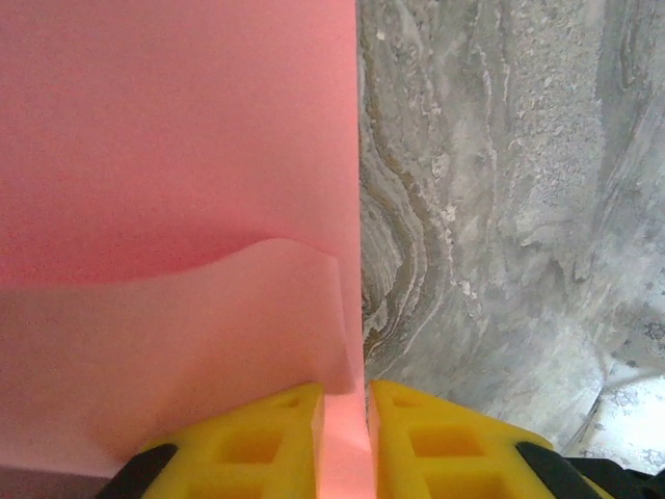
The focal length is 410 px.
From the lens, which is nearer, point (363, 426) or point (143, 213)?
point (143, 213)

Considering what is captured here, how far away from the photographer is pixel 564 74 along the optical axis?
0.117 metres

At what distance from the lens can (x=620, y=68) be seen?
145 millimetres

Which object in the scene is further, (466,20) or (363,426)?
(363,426)

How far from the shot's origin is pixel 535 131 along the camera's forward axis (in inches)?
4.65

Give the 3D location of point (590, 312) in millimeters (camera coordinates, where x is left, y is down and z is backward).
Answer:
(-178, 44, -284)

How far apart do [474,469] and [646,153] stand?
0.774 ft

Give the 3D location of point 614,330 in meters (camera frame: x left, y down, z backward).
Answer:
(-0.284, 0.082, -0.413)

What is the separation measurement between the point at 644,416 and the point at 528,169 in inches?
24.77

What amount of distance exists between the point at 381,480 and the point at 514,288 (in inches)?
4.38

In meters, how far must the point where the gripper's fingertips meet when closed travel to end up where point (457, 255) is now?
0.051

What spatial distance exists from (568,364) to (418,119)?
29.6cm

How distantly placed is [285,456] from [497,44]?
9.2 centimetres

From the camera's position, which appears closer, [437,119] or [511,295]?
[437,119]

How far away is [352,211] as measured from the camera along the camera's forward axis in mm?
78

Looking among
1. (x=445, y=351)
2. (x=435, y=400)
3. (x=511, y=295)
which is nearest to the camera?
(x=435, y=400)

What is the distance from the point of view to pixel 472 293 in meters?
0.131

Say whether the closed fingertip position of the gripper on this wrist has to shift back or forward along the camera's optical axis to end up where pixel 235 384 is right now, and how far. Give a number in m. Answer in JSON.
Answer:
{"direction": "back", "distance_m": 0.020}

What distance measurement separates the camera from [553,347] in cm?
24.5

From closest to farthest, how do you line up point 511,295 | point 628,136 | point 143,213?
1. point 143,213
2. point 511,295
3. point 628,136

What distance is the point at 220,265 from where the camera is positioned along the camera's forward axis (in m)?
0.062

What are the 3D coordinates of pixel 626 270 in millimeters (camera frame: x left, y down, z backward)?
(-231, 17, -322)

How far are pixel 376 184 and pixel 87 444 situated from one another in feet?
0.208

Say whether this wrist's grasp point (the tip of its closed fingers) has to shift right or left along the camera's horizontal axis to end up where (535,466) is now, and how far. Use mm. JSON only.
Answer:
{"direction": "right", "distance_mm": 26}

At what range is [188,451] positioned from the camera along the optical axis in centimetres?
6.1

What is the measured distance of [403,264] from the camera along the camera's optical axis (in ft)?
0.319

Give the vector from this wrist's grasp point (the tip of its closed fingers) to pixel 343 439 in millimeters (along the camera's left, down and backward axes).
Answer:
(0, 13, -11)
